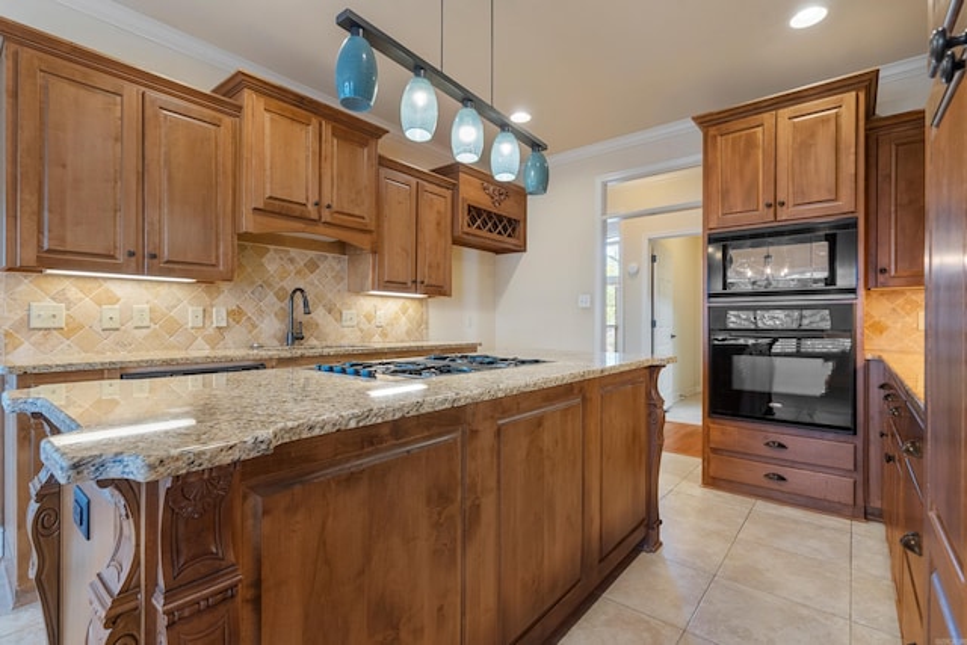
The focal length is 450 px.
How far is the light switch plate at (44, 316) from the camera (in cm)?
211.4
